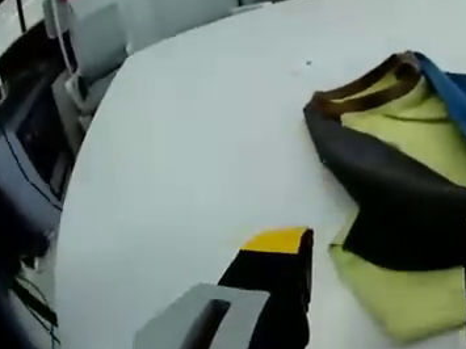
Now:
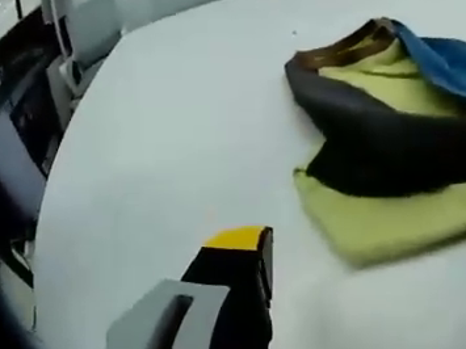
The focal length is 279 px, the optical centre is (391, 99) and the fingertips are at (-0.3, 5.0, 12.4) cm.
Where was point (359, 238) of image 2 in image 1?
[402, 315]
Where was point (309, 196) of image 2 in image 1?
[347, 271]
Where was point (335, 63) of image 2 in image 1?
[358, 108]
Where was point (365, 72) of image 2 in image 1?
[390, 117]
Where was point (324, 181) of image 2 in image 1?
[362, 256]
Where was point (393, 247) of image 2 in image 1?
[437, 323]
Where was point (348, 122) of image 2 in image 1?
[380, 187]
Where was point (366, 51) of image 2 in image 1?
[391, 93]
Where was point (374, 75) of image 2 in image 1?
[401, 121]
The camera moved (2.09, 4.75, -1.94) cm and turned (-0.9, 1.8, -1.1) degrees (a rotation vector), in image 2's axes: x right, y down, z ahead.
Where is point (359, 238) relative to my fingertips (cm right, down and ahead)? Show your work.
Match in image 1: (402, 315)
Lens distortion: too large to triangulate
Depth by eye ~ 15.9 cm
Right of the camera ~ -2.0 cm
Down from the camera ~ 8.7 cm
From the fingertips = (right, down, depth) - fingertips = (-2.0, 8.7, 15.9) - (-0.3, 5.0, 12.4) = (-1.7, 3.7, 3.5) cm
Between the fingers? no
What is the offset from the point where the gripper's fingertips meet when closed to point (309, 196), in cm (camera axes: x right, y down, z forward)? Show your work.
Match in image 1: (347, 271)
Lens distortion: too large to triangulate
Depth by eye ~ 18.7 cm
Right of the camera ~ -6.0 cm
Down from the camera ~ 7.0 cm
From the fingertips = (right, down, depth) - fingertips = (-6.0, 7.0, 18.7) - (-0.3, 5.0, 12.4) = (-5.7, 2.0, 6.3) cm
Between the fingers? no
